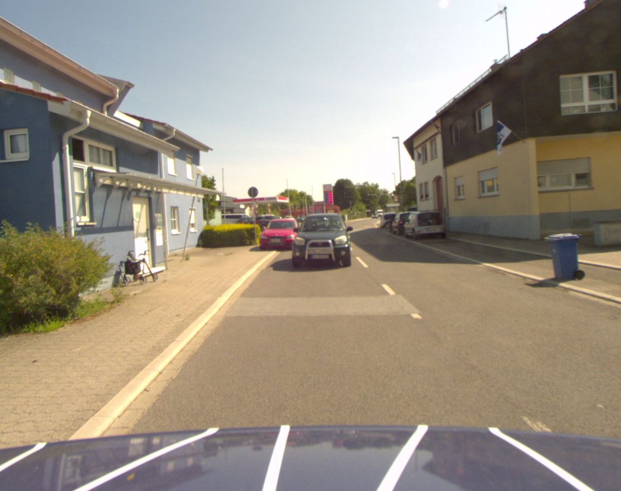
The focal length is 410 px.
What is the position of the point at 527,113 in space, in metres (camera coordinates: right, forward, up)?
(8.65, 16.69, 5.33)

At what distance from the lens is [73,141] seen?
327 inches

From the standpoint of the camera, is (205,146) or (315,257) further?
(205,146)

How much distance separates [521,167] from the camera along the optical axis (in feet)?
57.6

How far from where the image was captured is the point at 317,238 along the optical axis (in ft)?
42.3

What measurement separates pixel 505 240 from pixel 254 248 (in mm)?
11829

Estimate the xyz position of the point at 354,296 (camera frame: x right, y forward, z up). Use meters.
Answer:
(0.87, 8.63, -1.06)

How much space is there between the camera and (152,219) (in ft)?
39.0

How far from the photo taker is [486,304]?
764 centimetres

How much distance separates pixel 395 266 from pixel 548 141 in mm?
9947

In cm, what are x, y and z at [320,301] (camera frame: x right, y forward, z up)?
(17, 833, -111)

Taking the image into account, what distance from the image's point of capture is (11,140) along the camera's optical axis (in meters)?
7.54

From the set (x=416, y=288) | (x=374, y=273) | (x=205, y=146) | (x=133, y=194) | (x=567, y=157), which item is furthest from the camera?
(x=205, y=146)

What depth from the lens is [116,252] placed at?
9.79m

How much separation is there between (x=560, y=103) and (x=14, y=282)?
61.9 feet

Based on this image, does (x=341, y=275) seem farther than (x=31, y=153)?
Yes

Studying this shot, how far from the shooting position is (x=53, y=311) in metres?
5.98

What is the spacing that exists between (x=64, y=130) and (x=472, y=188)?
20.2 metres

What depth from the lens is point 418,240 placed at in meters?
22.2

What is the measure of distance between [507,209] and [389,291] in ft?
41.2

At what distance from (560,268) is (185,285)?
8.51 meters

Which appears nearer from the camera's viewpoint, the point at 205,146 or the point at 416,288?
the point at 416,288

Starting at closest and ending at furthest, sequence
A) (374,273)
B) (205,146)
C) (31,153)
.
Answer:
1. (31,153)
2. (374,273)
3. (205,146)
